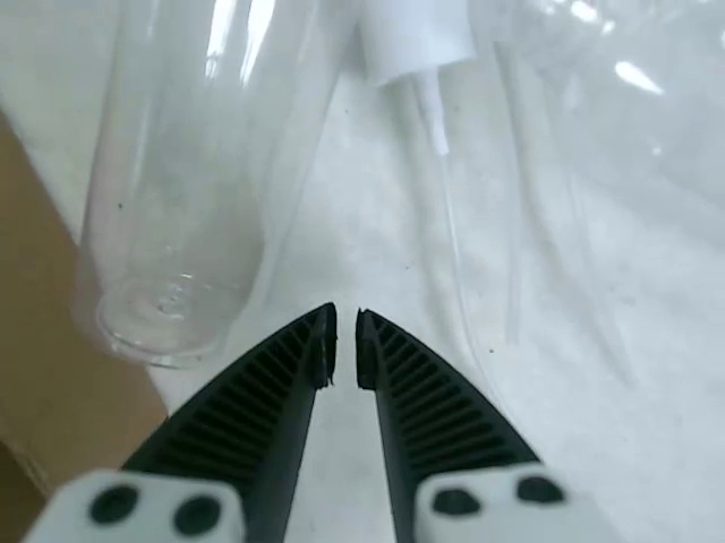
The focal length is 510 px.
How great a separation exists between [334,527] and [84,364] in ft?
0.32

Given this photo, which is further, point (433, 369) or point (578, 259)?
point (578, 259)

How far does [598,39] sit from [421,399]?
98mm

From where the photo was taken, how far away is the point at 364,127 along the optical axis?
135 millimetres

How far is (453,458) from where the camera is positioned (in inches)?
3.33

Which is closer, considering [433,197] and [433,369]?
[433,369]

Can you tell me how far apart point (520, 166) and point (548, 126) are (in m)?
0.01

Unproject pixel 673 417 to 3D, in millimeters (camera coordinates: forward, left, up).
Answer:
(158, -92, -45)

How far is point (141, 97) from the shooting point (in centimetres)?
13.5

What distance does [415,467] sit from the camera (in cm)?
8.3

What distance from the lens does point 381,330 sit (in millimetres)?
122

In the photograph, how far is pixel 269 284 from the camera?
0.486ft

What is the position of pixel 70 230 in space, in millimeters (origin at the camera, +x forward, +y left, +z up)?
(142, 84, 12)

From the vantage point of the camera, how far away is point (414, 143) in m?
0.14

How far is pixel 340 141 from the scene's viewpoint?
0.14 meters

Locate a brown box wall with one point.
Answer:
(40, 386)

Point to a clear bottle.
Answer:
(187,192)

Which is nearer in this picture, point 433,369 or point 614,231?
point 433,369

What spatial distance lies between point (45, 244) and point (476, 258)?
0.375 ft
